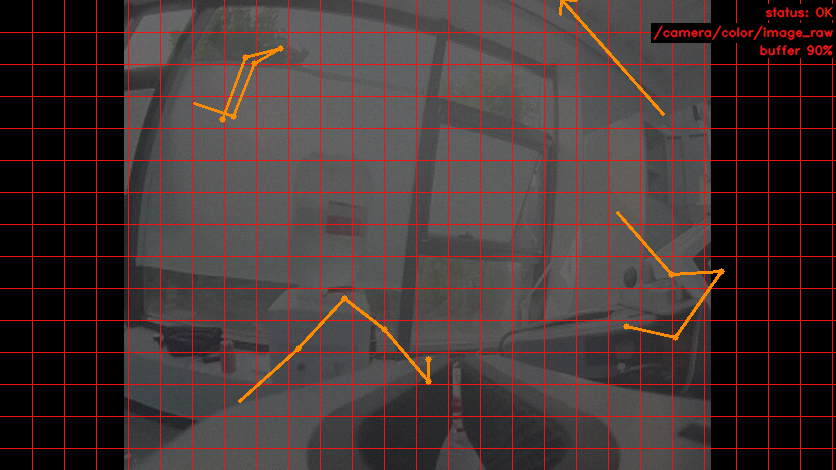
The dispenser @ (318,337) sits 0.70 metres from the camera.
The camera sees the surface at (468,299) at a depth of 1.59 metres.
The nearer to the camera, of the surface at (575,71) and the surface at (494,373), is the surface at (494,373).
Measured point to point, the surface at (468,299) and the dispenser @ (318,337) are 1.10 metres apart.
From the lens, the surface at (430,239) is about 1.40 metres away.
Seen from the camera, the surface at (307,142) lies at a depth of 1.34 metres.
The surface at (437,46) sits 1.41 metres from the camera.
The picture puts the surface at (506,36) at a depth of 1.45 metres.
